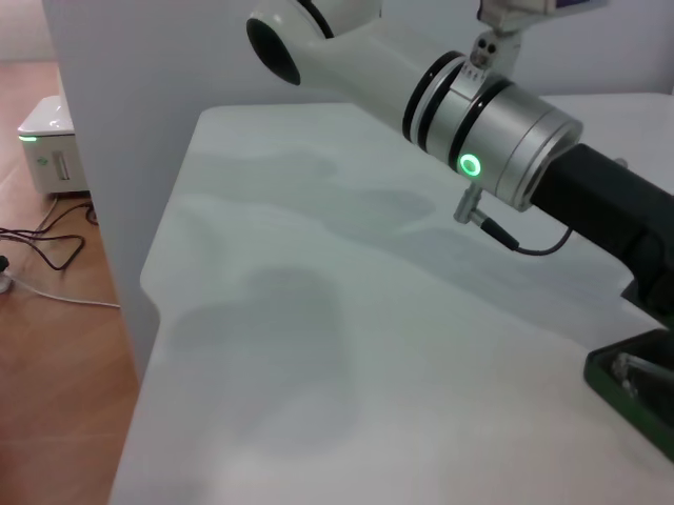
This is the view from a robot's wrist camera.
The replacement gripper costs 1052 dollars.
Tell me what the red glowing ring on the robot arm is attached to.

The glowing ring is green, not red.

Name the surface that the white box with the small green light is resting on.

It's on the brown floor.

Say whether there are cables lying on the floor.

Yes, there are.

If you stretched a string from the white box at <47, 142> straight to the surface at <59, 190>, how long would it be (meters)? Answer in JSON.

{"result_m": 0.21}

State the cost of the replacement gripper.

The replacement gripper costs 1052 dollars.

